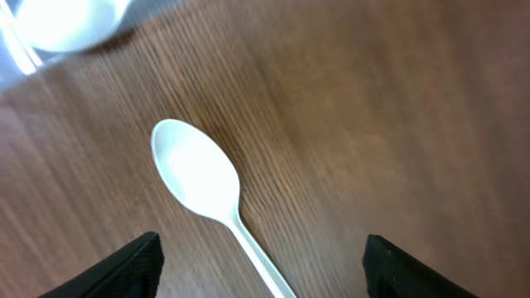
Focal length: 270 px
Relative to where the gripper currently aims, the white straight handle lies 0.01m to the right and 0.07m down.
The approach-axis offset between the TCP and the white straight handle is 0.04m.
